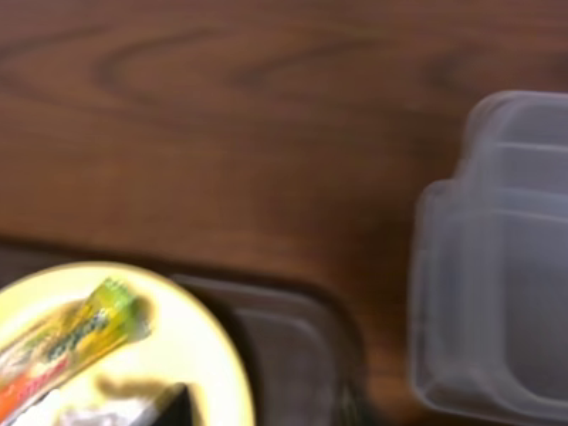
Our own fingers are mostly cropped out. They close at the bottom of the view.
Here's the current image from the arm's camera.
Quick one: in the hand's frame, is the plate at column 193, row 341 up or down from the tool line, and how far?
8.2 cm down
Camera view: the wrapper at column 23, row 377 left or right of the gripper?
left
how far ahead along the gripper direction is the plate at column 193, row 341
about 14.4 cm
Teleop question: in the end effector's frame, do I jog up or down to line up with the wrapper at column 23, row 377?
down
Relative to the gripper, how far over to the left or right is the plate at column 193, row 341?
3.8 cm left
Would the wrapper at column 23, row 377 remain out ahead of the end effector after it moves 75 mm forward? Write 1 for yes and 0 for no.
1
